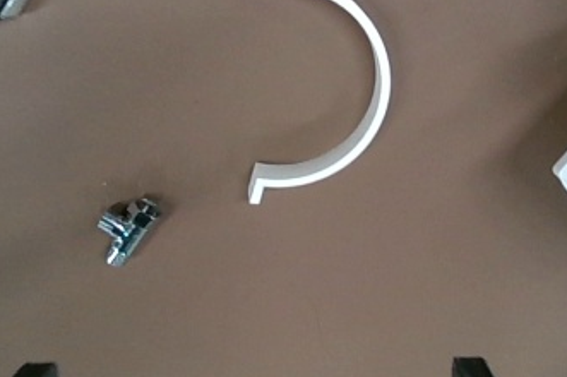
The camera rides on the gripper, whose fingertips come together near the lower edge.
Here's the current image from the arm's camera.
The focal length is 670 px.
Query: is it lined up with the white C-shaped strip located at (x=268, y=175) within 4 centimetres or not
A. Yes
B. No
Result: A. Yes
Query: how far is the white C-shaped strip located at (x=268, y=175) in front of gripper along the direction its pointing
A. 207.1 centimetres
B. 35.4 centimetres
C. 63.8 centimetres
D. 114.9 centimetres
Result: B. 35.4 centimetres
